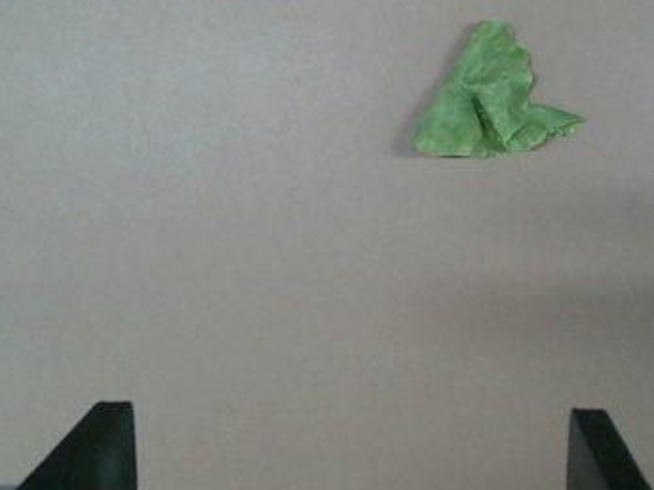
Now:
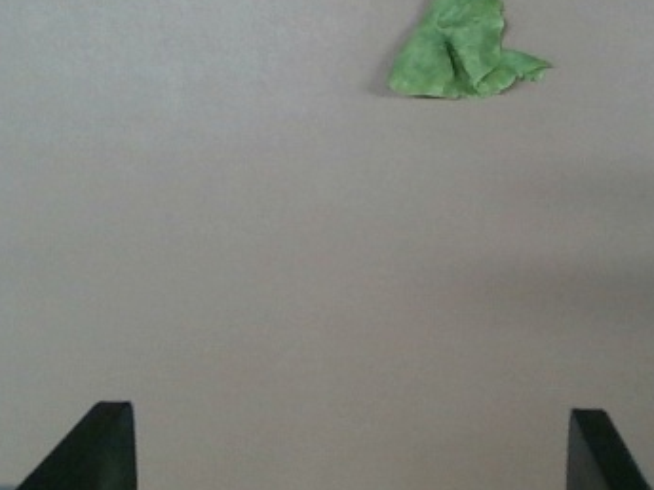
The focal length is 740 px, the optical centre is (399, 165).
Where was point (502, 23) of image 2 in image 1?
[531, 78]
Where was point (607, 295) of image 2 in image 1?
[651, 358]
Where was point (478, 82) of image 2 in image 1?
[507, 140]
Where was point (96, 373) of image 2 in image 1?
hidden
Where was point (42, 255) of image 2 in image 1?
[55, 333]
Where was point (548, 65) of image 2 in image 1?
[579, 120]
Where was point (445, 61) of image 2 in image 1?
[473, 119]
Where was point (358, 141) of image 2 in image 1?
[383, 204]
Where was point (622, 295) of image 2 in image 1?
out of view
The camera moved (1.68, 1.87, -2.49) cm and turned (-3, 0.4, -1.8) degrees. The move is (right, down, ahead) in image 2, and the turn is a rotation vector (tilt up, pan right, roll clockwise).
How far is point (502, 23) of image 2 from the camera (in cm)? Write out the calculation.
Match in image 1: (531, 78)
Lens distortion: small
Corrected for the turn = (531, 78) rotated by (3, -0.4, 1.8) degrees = (530, 43)
Shift in x = 530 − 502 = 28 px
Pixels from centre = 530 − 399 = 131 px
Depth = (focal length × move right − pixels from centre × move ahead) / shift = (740 × 1.68 − 131 × (-2.49)) / 28 = (1243.2 − (-326.19)) / 28 = 1569.39 / 28 = 56.0 cm
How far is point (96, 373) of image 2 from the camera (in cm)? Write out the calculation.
Match in image 1: hidden, so can't triangulate
Estimated depth ≈ 60.4 cm
